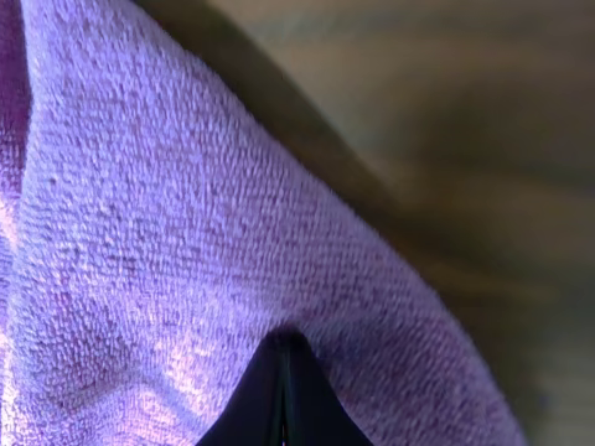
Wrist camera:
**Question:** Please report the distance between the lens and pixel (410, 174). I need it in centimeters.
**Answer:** About 8.8 centimeters from the camera.

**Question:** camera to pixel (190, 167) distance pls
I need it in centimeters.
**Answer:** Around 9.1 centimeters.

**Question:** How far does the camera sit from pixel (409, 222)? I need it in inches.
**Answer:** I'd say 3.5 inches.

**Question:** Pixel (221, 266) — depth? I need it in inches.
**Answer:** Roughly 3.7 inches.

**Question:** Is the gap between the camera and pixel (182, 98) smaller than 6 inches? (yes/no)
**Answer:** yes

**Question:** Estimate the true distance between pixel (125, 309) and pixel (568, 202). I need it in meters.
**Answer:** Straight line: 0.103 meters.

